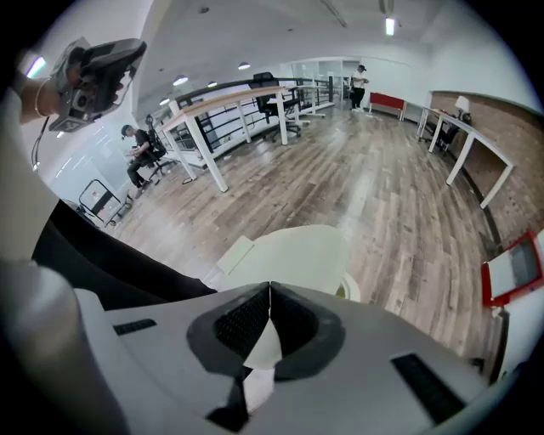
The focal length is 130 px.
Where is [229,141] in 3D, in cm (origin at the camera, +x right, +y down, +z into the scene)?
(-69.9, -136.8, 196.6)

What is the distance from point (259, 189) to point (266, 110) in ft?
4.570

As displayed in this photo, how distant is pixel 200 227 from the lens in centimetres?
95.8

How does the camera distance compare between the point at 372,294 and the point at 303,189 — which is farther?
the point at 303,189

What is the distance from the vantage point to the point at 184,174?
173.3cm

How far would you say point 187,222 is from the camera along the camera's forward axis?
3.378ft

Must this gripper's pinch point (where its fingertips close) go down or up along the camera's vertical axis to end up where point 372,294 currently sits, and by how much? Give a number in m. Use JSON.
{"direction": "down", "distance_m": 0.308}

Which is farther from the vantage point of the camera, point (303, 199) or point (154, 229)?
point (154, 229)

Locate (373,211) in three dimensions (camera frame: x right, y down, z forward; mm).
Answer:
(720, -65, 757)

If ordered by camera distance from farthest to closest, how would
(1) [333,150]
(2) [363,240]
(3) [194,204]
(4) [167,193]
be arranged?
(4) [167,193] → (1) [333,150] → (3) [194,204] → (2) [363,240]

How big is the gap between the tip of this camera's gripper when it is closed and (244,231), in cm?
76.5

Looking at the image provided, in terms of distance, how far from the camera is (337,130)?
71.76 inches

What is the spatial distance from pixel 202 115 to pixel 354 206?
7.117ft

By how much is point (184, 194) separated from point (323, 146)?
1826mm

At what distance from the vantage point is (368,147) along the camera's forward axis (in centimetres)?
132.9

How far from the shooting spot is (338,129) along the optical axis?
1.849 meters

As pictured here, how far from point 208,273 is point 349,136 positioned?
2.469 meters

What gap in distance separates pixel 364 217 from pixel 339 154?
3.098 ft

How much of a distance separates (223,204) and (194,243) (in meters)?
0.402

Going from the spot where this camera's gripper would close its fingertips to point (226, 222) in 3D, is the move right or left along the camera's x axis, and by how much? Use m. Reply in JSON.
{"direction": "left", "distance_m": 0.322}

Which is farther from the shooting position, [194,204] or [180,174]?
[180,174]

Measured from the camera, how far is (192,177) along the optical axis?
1.487 m

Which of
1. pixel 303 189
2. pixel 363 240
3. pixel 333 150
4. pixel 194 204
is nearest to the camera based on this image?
pixel 363 240

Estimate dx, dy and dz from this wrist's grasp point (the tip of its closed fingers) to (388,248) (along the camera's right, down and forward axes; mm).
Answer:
(692, 111, 480)

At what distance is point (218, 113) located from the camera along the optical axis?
5.167ft

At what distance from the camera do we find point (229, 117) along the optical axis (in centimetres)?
173.1

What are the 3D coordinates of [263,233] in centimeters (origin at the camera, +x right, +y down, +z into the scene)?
(-4.1, 8.2, 81.5)
